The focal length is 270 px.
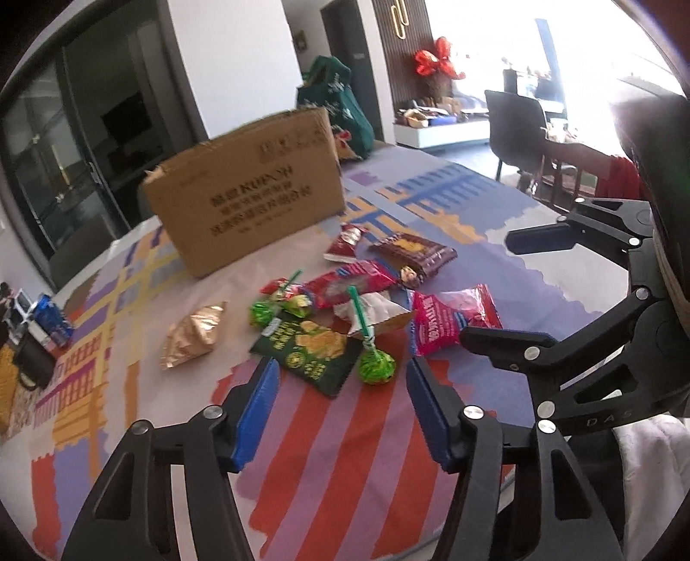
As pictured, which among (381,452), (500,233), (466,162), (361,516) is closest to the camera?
(361,516)

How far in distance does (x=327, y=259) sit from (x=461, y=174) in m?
0.303

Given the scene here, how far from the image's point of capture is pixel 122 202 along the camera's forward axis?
234.5 centimetres

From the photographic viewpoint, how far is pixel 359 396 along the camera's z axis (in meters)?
0.178

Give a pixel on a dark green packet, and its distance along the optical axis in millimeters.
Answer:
(311, 350), 203 millimeters

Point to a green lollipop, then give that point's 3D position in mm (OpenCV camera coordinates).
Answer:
(377,365), at (24, 48, 171)

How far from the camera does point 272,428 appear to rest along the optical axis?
0.562 feet

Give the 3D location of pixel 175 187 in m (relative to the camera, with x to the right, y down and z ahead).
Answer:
(-0.182, -0.115, 0.231)

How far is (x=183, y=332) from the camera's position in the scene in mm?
211

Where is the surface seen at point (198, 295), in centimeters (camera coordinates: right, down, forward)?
(-18.0, 0.3, 29.9)

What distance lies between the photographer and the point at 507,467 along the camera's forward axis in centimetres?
11.7

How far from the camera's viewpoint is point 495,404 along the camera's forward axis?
5.87 inches

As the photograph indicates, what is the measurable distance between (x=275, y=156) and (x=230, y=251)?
131mm

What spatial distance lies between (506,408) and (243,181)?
32.9 cm

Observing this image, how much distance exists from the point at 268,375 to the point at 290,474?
9.7cm

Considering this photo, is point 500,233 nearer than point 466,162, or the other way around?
point 500,233

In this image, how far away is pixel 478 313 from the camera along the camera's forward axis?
176 millimetres

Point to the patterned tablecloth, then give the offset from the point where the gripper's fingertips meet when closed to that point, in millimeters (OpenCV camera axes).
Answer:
[337, 453], offset (-3, 70, 20)

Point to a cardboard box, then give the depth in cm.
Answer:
[250,190], 27.8 cm

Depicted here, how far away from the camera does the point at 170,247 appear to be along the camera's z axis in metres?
0.425
